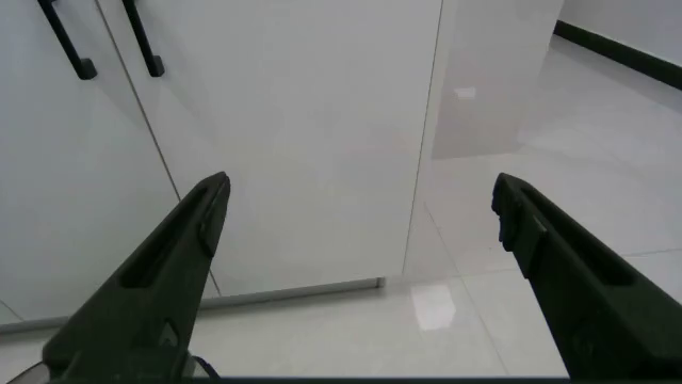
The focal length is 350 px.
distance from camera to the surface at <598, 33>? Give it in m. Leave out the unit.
1.78
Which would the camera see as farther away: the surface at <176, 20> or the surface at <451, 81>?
surface at <451, 81>
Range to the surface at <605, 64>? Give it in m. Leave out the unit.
1.70
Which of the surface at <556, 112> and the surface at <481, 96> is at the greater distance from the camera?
surface at <556, 112>
